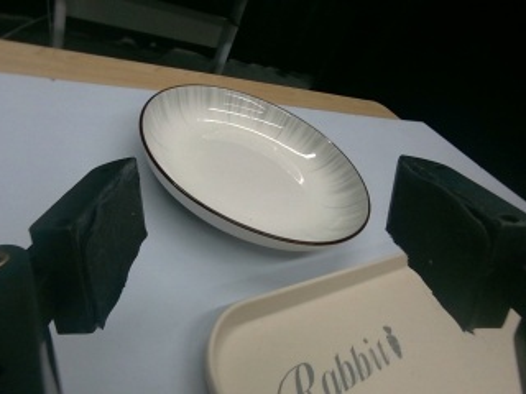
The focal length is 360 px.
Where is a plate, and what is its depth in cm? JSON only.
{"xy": [244, 161], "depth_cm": 31.1}
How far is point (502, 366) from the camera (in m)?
0.243
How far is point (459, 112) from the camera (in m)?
0.918
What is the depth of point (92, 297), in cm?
7.2
